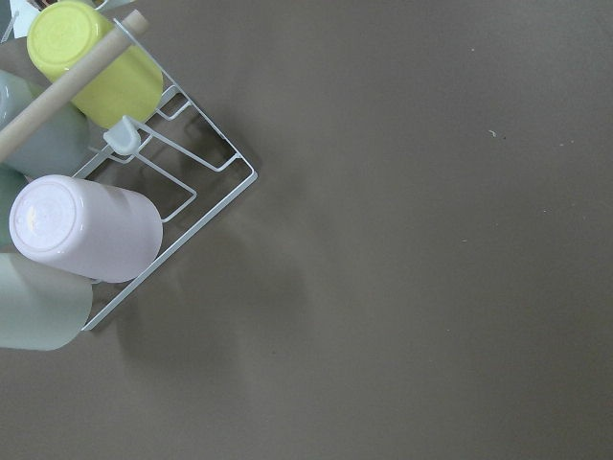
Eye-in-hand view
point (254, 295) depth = 418 mm
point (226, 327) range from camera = 416 mm
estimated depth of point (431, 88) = 431 mm
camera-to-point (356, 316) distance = 402 mm
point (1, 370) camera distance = 437 mm
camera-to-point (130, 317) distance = 430 mm
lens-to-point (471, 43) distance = 433 mm
